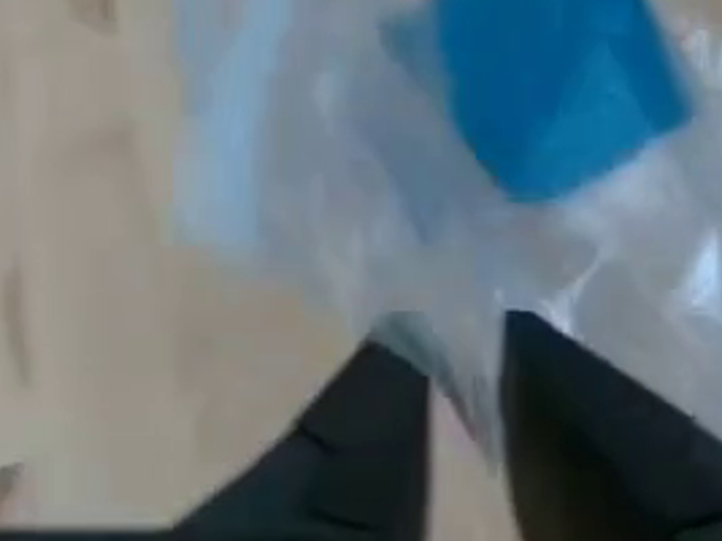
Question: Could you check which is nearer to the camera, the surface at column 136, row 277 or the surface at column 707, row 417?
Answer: The surface at column 707, row 417

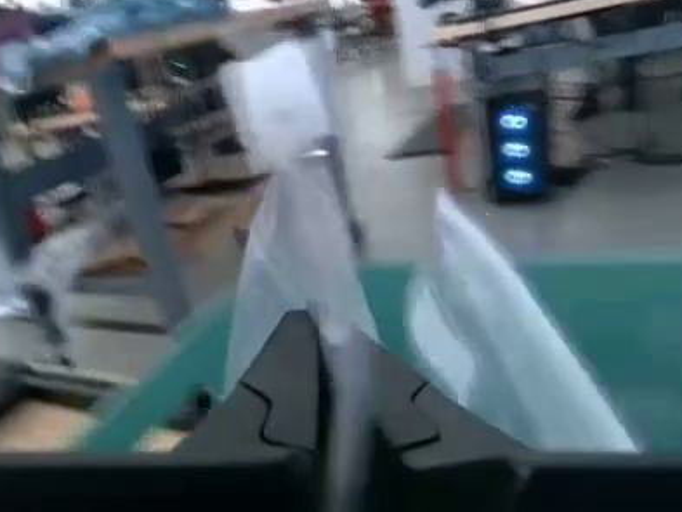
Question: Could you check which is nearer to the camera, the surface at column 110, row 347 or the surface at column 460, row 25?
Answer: The surface at column 110, row 347

